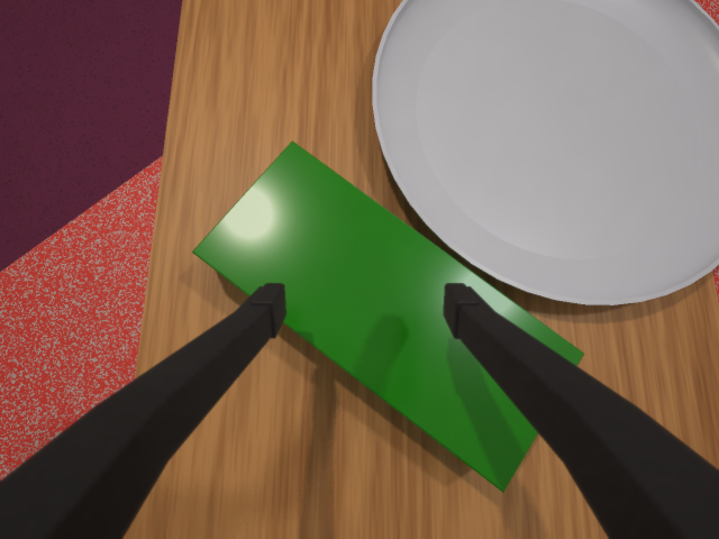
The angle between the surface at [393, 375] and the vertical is 90 deg.
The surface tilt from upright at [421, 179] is 69 deg.
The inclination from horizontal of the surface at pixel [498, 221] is 0 deg.
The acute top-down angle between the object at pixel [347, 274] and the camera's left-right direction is 37 deg.
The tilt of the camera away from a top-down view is 13 deg.
